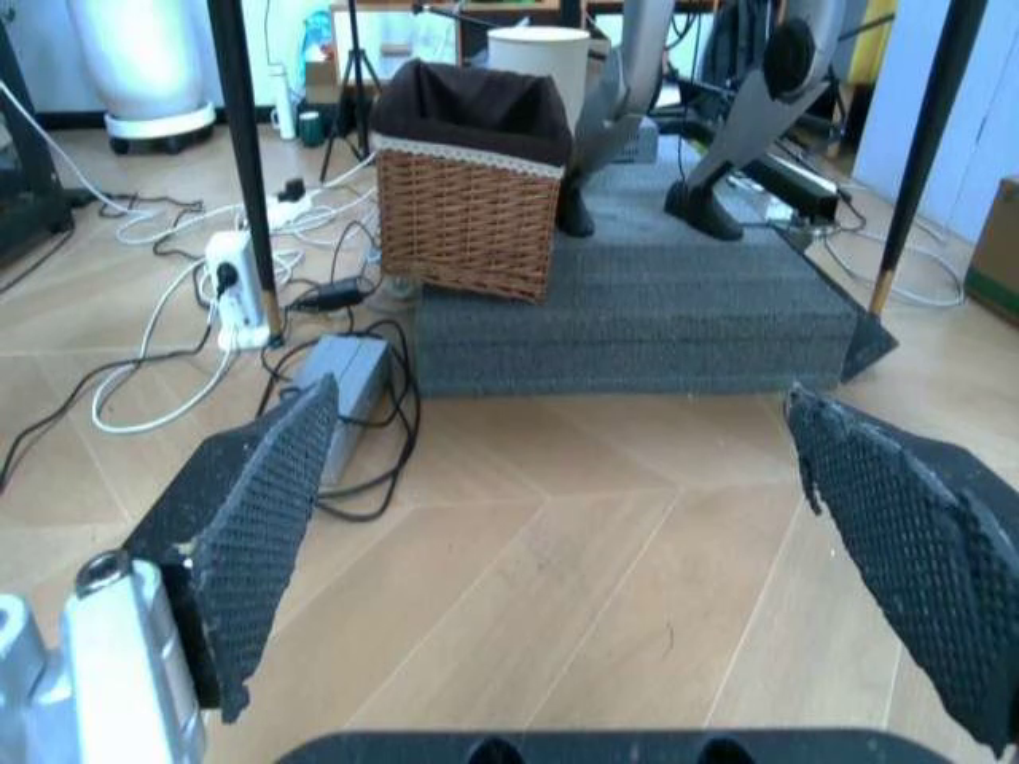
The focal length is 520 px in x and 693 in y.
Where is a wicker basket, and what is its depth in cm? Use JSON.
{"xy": [468, 215], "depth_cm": 84.7}
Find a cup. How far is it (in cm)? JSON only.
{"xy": [309, 123], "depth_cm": 205.8}
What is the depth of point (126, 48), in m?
1.844
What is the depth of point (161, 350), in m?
1.023
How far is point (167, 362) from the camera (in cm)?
99.8
